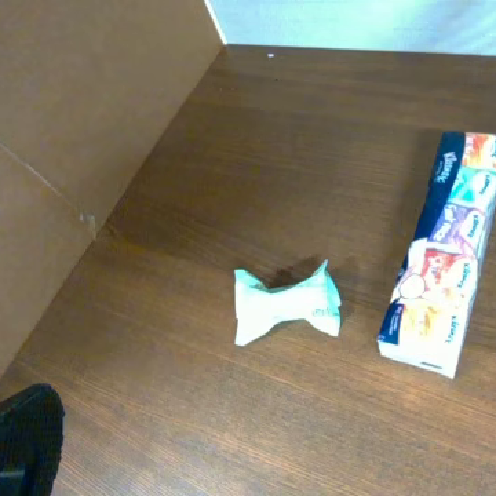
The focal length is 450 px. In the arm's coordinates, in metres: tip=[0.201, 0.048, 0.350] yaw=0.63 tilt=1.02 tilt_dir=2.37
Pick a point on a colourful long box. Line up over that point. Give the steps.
Colourful long box: at (437, 281)
Where the gripper would land: (405, 491)
Gap right in the picture: about 0.051 m
Gap up in the picture: about 0.173 m
Picture right, in the arm's axes = (cos(yaw), sin(yaw)) = (cos(0.63), sin(0.63)) = (0.808, 0.589)
Picture up, in the arm's axes = (-sin(yaw), cos(yaw)) = (-0.589, 0.808)
Move = gap right * picture right + gap up * picture up = 0.051 * (0.808, 0.589) + 0.173 * (-0.589, 0.808) = (-0.061, 0.170) m
Target = tip + move = (0.201, 0.048) + (-0.061, 0.170) = (0.140, 0.218) m
Length of the move = sqrt((-0.061)^2 + 0.170^2) = 0.181 m
Lined up before moving (within 0.02 m)? 0.181 >= 0.02, so no
